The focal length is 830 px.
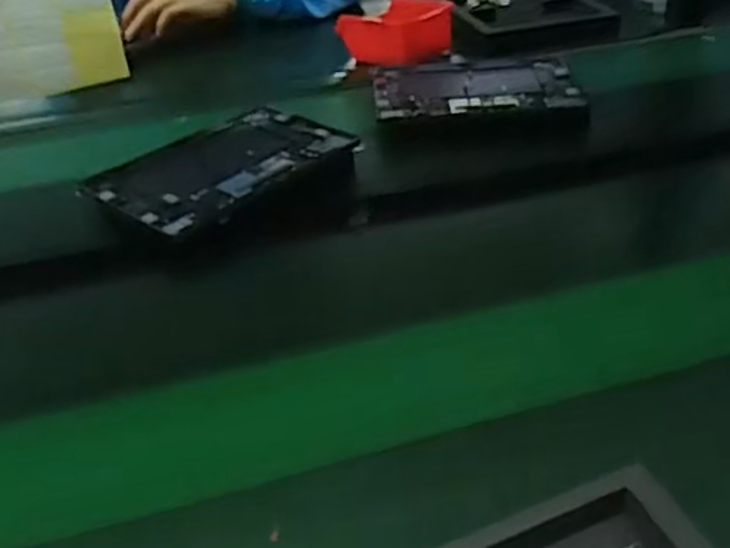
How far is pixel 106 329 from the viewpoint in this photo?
874 mm

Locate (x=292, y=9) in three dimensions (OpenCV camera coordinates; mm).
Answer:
(-112, -412, 1307)

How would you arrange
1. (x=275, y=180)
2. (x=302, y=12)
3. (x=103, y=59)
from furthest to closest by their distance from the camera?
(x=302, y=12), (x=275, y=180), (x=103, y=59)

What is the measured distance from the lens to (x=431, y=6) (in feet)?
3.806

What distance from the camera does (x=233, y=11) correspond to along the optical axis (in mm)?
1257

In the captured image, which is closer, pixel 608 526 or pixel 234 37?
pixel 608 526

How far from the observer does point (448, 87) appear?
3.402 ft

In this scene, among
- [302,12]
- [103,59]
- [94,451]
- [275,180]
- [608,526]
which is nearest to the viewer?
[103,59]

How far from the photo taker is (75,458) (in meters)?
0.630

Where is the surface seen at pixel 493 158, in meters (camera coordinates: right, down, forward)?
(0.156, -0.140, 0.992)

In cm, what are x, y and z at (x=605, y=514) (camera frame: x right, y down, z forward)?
(14.2, 14.2, 47.9)

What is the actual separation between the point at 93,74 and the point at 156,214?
43.7cm

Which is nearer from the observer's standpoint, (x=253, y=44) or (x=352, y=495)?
(x=352, y=495)

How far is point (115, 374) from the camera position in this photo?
34.77 inches

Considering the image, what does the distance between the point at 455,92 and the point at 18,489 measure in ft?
2.195

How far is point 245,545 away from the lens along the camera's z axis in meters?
0.518

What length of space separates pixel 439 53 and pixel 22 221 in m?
0.662

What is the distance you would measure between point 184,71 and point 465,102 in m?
0.558

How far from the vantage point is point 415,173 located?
99.5 centimetres

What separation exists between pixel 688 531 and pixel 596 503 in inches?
2.09

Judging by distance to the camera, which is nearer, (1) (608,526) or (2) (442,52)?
(1) (608,526)

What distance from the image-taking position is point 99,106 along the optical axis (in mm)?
1304

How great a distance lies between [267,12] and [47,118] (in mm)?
359
